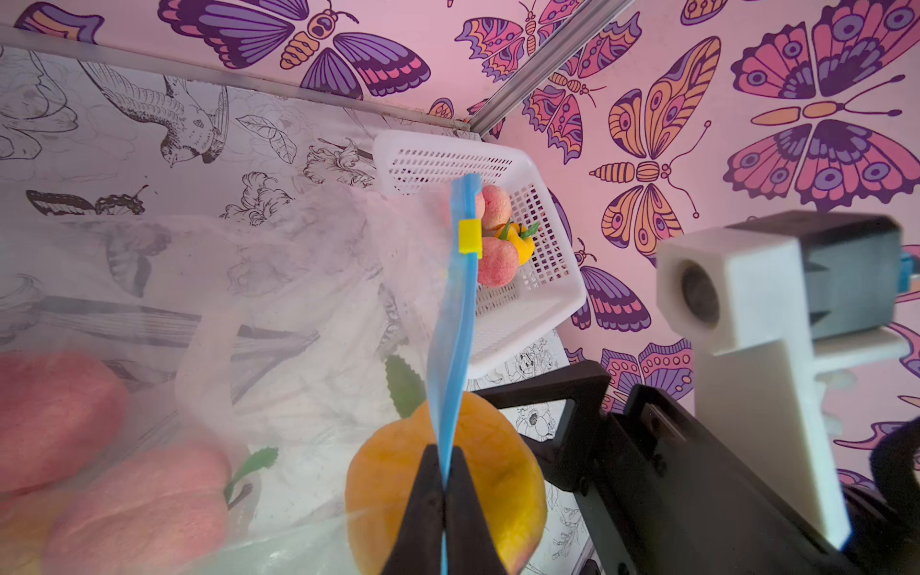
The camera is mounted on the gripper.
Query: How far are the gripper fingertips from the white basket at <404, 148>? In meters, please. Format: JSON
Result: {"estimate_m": 0.339}
